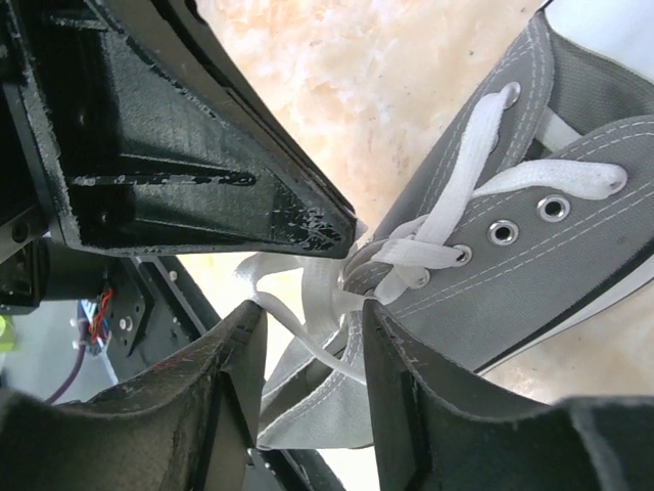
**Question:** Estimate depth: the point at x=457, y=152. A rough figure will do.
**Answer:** 16 cm.

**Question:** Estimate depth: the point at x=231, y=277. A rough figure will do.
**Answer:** 32 cm.

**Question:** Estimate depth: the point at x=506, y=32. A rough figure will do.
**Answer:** 19 cm.

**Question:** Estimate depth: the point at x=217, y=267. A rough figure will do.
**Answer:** 34 cm.

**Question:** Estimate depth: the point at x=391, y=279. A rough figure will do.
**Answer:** 15 cm.

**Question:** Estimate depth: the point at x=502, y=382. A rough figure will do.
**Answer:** 19 cm.

